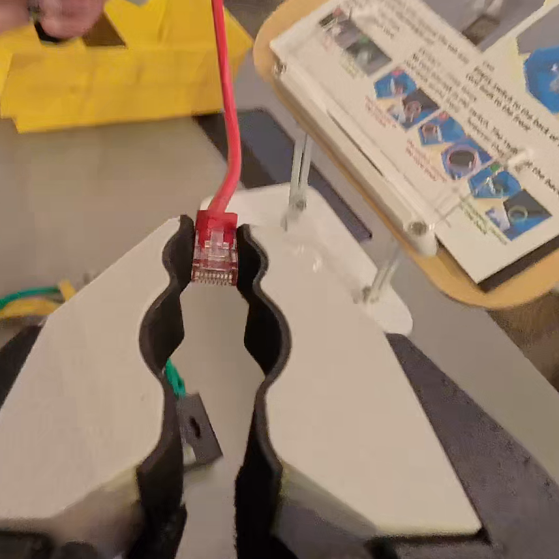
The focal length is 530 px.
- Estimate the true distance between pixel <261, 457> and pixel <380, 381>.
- Approx. 2.4 cm
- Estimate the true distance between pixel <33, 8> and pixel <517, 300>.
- Approx. 36.1 cm
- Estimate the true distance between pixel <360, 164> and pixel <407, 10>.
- Approx. 15.0 cm
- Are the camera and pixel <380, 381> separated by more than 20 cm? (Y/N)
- N
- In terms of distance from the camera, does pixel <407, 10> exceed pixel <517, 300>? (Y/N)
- Y
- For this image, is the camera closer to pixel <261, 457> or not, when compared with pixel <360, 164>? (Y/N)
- Y
